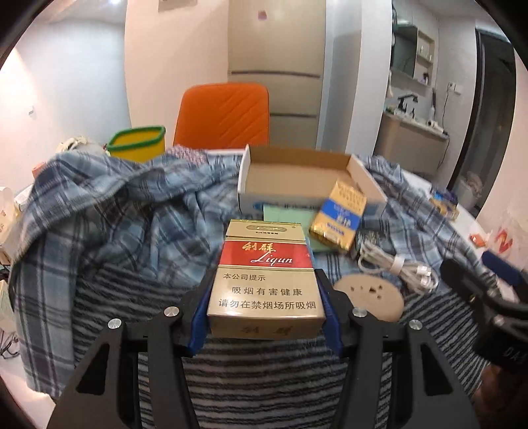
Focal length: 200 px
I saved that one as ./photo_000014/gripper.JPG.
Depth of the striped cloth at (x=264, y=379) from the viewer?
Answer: Approximately 105 mm.
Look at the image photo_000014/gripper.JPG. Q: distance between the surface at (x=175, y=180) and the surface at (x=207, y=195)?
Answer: Approximately 60 mm.
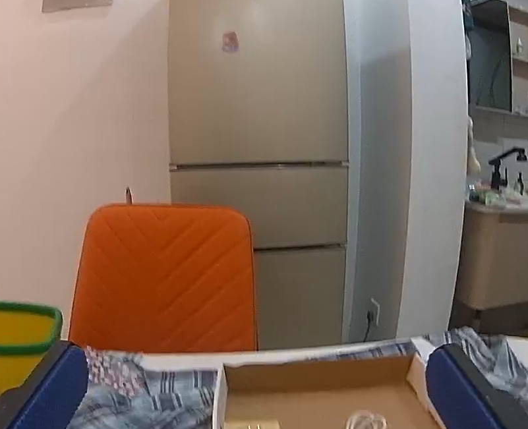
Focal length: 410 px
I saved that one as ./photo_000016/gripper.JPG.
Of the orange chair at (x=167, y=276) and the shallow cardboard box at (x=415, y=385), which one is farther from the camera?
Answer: The orange chair.
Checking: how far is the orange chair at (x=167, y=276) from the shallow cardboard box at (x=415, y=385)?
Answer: Approximately 481 mm.
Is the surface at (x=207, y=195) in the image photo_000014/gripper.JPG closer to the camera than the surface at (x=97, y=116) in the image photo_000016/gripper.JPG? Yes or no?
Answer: Yes.
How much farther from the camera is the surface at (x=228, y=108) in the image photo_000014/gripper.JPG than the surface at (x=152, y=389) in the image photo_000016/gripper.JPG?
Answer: 189 mm.
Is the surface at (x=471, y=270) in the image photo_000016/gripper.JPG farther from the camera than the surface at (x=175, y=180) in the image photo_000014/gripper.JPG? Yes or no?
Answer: Yes.
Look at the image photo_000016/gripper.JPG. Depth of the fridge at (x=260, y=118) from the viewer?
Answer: Approximately 1108 mm.
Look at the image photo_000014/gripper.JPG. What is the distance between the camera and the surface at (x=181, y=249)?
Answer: Approximately 237 mm.
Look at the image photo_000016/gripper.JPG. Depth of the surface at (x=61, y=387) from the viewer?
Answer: Approximately 87 mm.
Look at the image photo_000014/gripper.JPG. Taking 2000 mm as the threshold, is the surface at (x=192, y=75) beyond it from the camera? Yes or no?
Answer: No.
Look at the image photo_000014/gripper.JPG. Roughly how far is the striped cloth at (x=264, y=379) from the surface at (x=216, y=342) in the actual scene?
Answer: Approximately 44 mm.
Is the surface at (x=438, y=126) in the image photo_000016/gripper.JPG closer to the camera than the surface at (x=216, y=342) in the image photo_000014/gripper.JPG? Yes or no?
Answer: No.
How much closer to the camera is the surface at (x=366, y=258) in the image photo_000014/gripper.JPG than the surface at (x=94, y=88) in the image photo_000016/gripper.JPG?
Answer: 1272 mm.
